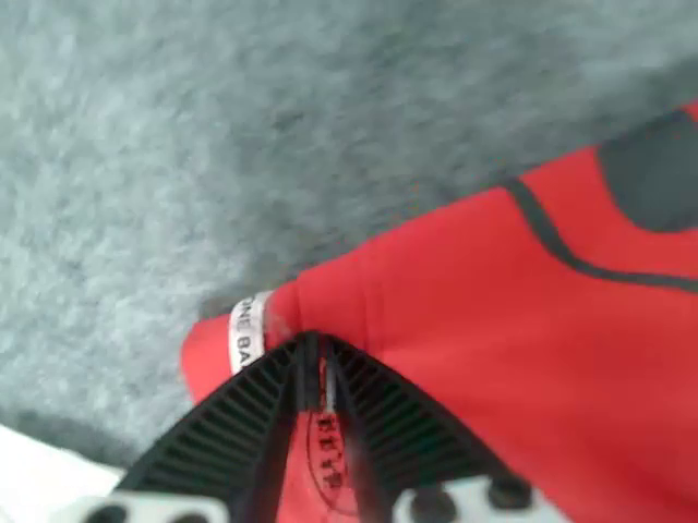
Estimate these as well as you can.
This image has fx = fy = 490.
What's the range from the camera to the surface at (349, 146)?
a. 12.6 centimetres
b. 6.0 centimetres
a. 12.6 centimetres
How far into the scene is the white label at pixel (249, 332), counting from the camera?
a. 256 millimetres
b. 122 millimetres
b. 122 millimetres
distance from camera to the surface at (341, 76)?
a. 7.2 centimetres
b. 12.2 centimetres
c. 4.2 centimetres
b. 12.2 centimetres
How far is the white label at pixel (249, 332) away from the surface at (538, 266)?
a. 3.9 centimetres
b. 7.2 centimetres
b. 7.2 centimetres
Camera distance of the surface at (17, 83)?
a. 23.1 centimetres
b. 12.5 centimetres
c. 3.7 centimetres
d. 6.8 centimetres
b. 12.5 centimetres
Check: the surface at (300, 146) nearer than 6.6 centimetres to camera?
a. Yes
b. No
b. No
